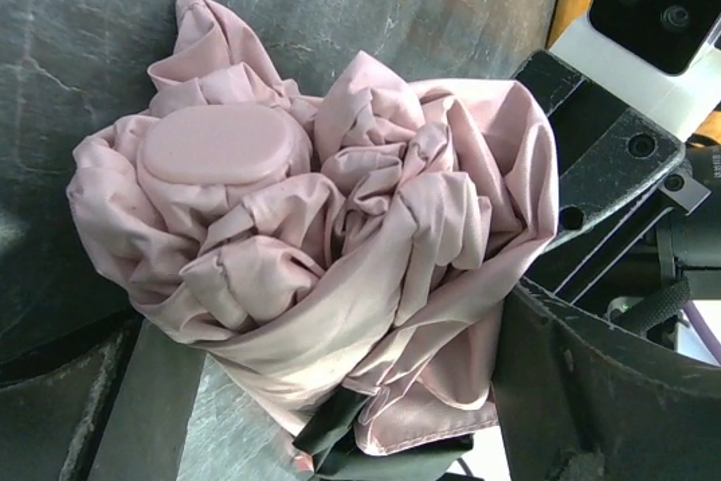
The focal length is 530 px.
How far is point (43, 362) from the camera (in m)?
0.082
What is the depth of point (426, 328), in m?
0.110
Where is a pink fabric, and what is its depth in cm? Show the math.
Pixel: (361, 273)
Opposite edges: (78, 168), (511, 287)
Apparent size = √((511 - 78)² + (287 - 168)²) = 449 px
Actual size ≈ 8.1 cm
Depth = focal length × actual size / apparent size = 530 × 8.1 / 449 = 9.6 cm
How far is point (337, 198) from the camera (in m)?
0.089
